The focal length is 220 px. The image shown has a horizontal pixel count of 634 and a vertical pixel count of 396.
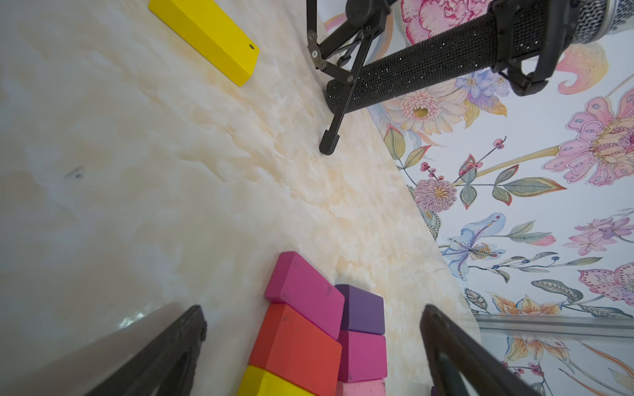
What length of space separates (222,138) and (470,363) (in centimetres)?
14.9

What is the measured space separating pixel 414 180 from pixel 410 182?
0.033ft

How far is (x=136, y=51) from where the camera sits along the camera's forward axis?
0.113 m

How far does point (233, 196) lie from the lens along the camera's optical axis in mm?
134

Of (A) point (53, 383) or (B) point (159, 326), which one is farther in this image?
(B) point (159, 326)

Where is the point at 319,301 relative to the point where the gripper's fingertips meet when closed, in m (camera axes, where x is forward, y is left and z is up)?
(0.050, -0.003, -0.016)

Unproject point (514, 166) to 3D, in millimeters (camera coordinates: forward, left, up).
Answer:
(389, -351, 43)

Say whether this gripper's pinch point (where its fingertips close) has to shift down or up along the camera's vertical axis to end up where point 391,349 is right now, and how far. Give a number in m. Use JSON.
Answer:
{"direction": "down", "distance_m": 0.101}

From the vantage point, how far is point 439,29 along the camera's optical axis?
0.313m

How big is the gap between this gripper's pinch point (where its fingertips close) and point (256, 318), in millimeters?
47

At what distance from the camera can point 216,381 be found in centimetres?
10.3

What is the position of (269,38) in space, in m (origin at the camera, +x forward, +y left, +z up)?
(0.205, 0.040, 0.133)

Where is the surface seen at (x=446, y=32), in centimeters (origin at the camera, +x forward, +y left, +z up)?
(19.4, -11.6, 13.1)

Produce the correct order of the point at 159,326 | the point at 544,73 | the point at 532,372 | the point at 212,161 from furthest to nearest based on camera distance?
the point at 532,372 → the point at 544,73 → the point at 212,161 → the point at 159,326

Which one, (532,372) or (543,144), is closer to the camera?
(543,144)

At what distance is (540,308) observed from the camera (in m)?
0.575

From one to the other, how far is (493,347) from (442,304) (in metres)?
0.407

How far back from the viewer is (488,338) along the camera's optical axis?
2.114ft

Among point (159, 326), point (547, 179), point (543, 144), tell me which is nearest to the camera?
point (159, 326)

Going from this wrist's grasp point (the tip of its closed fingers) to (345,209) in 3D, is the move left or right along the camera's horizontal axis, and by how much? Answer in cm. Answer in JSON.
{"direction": "right", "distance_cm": 3.3}

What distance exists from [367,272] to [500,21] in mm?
226

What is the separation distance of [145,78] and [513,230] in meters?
0.627

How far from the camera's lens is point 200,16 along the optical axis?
130mm

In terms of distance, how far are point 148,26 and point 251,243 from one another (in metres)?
0.125

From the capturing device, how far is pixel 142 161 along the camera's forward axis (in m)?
0.102

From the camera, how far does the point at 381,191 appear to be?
31.9 centimetres
